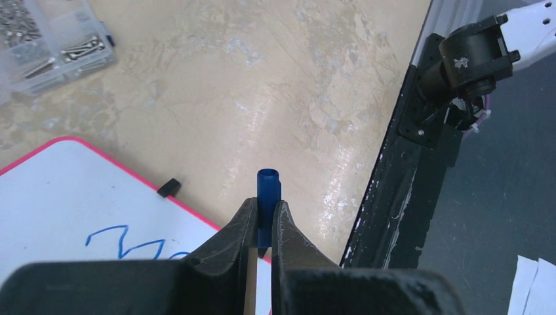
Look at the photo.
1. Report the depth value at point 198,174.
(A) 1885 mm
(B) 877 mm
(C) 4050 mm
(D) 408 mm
D
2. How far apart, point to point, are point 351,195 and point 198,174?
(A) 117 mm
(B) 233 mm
B
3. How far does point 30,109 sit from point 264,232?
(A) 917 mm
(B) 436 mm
B
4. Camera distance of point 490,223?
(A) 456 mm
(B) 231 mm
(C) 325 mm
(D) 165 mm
A
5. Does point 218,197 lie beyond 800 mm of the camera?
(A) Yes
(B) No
B
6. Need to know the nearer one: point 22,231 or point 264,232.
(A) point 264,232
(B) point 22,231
A
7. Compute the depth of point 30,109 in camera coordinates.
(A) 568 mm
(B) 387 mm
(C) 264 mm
B
